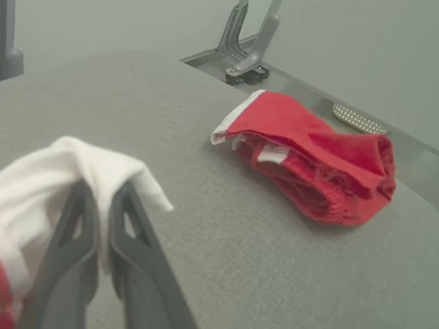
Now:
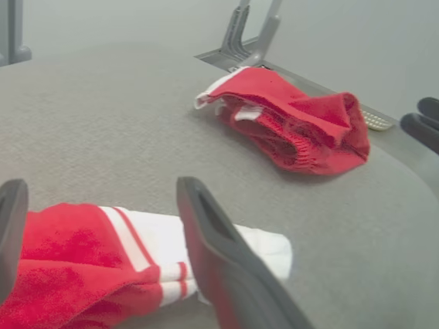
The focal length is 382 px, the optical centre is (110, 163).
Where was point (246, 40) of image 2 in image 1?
[243, 39]
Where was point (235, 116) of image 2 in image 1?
[257, 156]
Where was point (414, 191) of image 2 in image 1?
out of view
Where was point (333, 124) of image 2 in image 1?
[367, 171]
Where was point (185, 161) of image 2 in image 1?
[204, 211]
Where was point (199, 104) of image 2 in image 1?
[215, 139]
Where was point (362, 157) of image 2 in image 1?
[387, 198]
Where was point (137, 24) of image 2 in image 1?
[134, 24]
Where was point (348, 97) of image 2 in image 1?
[381, 140]
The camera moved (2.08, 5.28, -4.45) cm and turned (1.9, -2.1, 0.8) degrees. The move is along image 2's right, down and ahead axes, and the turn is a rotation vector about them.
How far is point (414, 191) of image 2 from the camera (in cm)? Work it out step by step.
Same point in image 1: out of view, so can't triangulate
Depth by eye: about 41.1 cm
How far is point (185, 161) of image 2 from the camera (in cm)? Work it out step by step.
Same point in image 1: (204, 211)
Lens distortion: small
Corrected for the turn = (204, 211) rotated by (-1.9, 2.1, -0.8) degrees = (220, 223)
Parallax in y = 223 - 161 = 62 px
Pixels from centre = 223 - 163 = 60 px
Depth = (focal length * move down - pixels from centre * move ahead) / parallax = (382 * 5.28 - 60 * (-4.45)) / 62 = (2016.96 - (-267)) / 62 = 2283.96 / 62 = 36.8 cm
